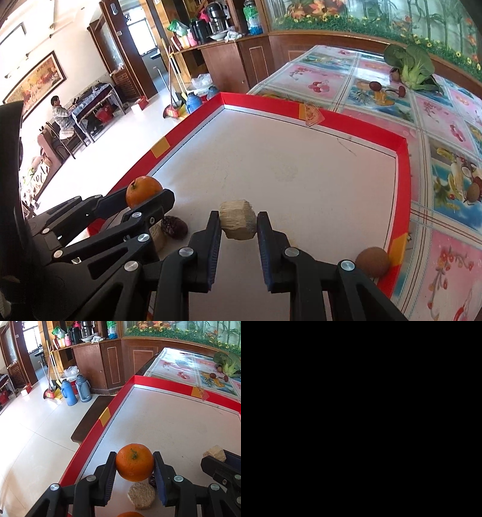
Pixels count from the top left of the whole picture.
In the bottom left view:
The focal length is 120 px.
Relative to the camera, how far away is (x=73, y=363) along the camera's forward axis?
5.874 ft

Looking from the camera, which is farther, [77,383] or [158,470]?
[77,383]

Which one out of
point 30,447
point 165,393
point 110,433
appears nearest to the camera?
point 110,433

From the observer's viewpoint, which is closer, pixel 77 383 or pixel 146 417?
pixel 146 417

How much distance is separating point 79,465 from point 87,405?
1.506 m

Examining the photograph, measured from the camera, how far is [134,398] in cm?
23.1

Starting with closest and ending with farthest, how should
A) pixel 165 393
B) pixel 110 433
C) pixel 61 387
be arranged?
pixel 110 433 → pixel 165 393 → pixel 61 387

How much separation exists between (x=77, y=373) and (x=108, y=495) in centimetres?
174.9

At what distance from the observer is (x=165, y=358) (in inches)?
16.51

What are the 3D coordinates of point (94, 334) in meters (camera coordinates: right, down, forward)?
(-0.343, -1.006, 1.215)

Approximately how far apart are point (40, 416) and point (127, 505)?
1.889 m

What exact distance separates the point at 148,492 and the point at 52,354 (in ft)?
6.722

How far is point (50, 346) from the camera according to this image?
1.423 meters

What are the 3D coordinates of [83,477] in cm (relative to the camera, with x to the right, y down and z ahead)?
(-4.6, 6.9, 13.3)

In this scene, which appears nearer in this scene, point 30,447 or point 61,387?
point 30,447

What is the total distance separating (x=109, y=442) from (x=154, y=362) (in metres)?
0.335

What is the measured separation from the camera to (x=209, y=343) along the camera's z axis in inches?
33.73

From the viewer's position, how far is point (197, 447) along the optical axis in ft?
0.478

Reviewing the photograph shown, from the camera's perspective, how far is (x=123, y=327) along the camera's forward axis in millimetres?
1125

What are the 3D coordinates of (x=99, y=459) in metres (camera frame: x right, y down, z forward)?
(-0.027, 0.051, 0.149)

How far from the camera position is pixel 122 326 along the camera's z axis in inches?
43.79

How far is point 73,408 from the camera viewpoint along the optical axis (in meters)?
1.562

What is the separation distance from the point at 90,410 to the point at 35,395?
225.8cm
